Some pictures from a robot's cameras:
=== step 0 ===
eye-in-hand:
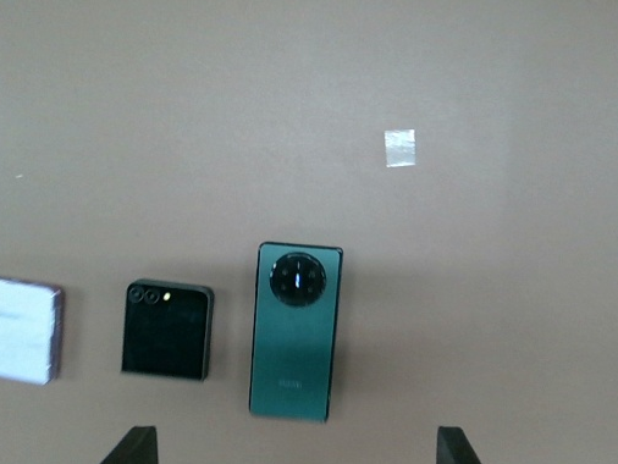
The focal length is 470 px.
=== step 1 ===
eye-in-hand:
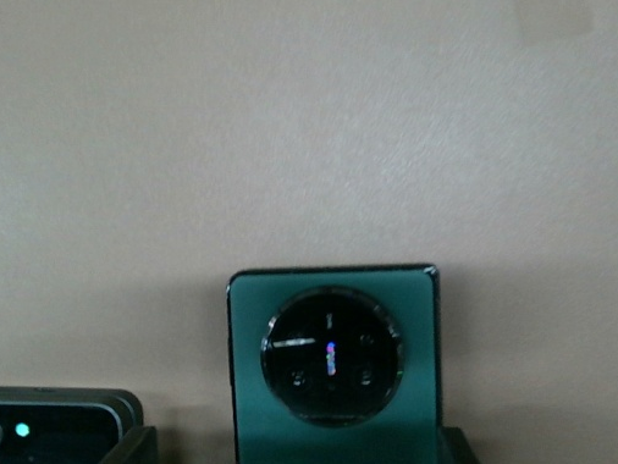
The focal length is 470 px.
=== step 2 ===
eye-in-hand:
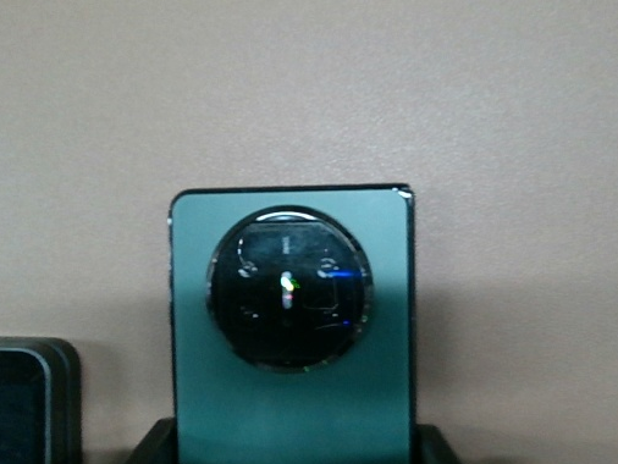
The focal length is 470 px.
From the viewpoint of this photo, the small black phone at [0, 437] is 0.135 metres away.
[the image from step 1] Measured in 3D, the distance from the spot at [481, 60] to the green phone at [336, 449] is 0.133 metres.
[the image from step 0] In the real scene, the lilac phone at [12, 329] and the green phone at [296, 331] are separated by 0.247 metres, point to point.
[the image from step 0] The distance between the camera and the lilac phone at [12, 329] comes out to 0.414 metres.
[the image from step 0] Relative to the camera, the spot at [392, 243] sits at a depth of 0.409 metres.
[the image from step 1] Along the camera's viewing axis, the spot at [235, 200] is 0.166 metres out.
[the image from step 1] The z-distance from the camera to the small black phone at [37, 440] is 0.160 metres.
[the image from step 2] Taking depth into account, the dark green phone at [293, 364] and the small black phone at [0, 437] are 0.088 metres apart.
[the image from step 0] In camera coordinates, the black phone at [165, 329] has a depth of 0.410 metres.
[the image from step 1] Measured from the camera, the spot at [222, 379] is 0.167 metres away.
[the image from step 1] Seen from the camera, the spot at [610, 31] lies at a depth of 0.150 metres.
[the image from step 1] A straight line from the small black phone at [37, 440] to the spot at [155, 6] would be 0.154 metres long.
